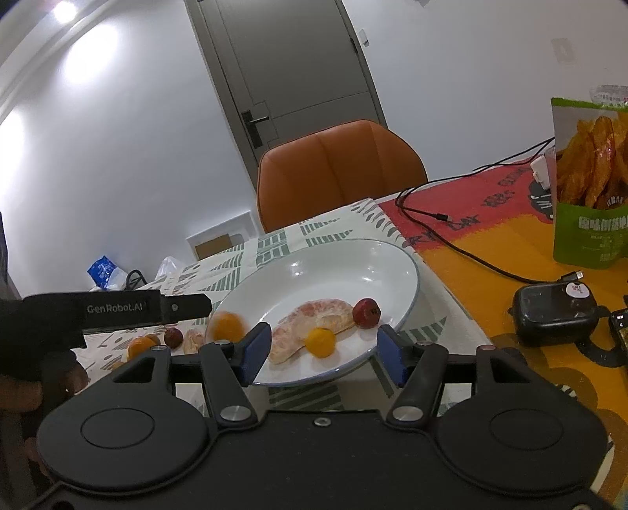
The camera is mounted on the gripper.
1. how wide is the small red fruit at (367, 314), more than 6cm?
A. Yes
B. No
B.
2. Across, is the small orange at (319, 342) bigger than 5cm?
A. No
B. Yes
A.
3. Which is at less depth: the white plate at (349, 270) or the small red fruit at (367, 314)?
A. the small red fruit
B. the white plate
A.
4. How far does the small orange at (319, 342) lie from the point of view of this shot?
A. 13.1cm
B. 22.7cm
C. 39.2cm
B.
